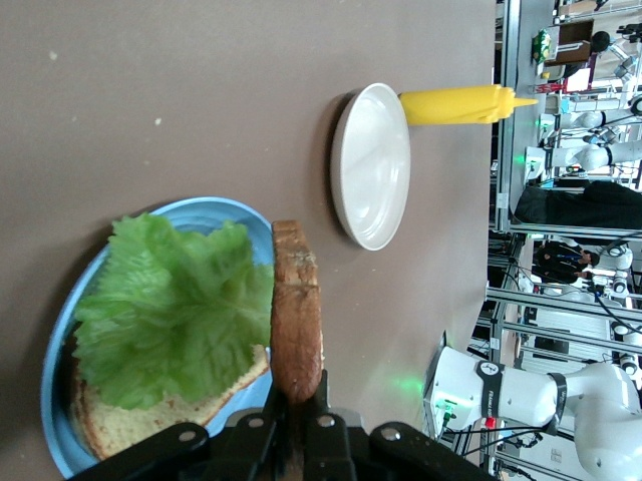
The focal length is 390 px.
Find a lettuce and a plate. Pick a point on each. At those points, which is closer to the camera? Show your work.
Lettuce: at (176, 311), depth ≈ 23.4 cm
Plate: at (217, 212), depth ≈ 28.3 cm
Compare the depths: 23.4 < 28.3
Answer: lettuce
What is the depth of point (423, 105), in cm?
59.3
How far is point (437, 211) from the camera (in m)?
0.881
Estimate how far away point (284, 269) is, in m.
0.158
